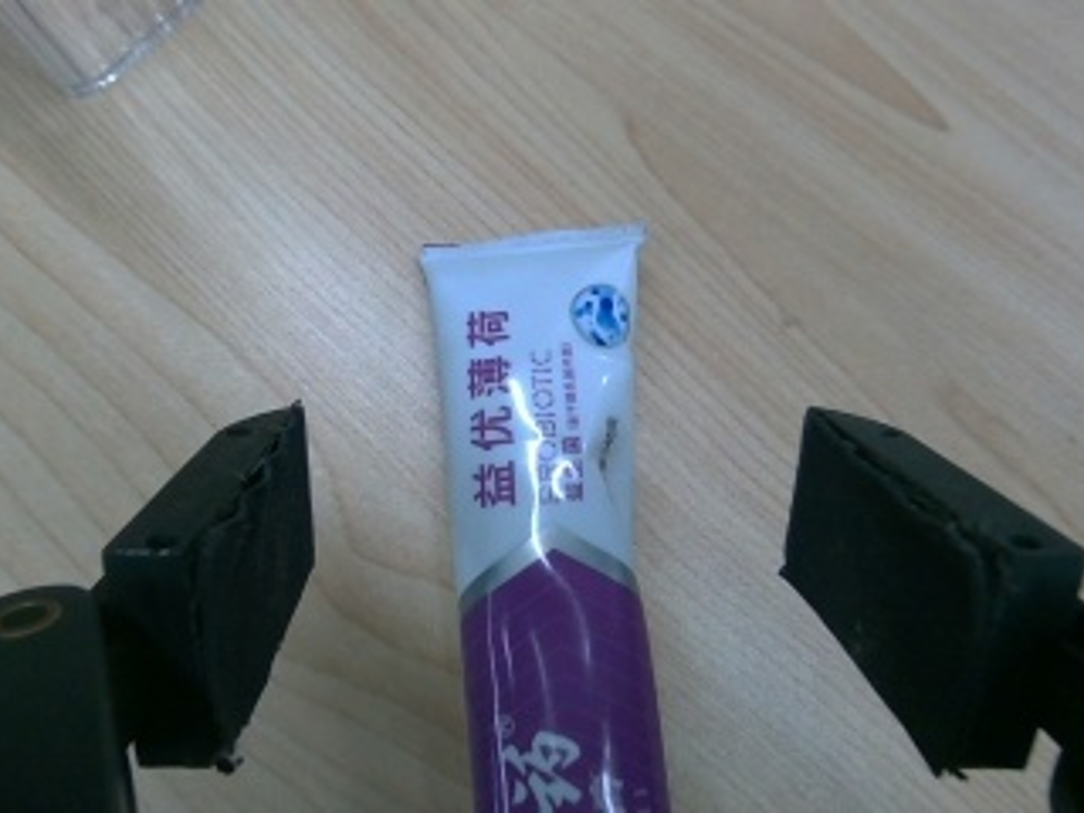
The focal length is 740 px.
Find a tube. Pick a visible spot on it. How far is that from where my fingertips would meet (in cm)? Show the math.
Where the fingertips would meet: pixel (548, 449), depth: about 11.2 cm
Tube: pixel (533, 296), depth: about 14.4 cm
Forward = object depth - fingertip depth = 14.4 - 11.2 = 3.2 cm
Right of the fingertips: about 0.0 cm
Down from the fingertips: about -2.8 cm
Straight-line distance = sqrt(forward^2 + right^2 + down^2) = sqrt(3.2^2 + 0.0^2 + (-2.8)^2) = 4.3 cm
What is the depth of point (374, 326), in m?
0.156
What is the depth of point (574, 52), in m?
0.172
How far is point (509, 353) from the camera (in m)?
0.140
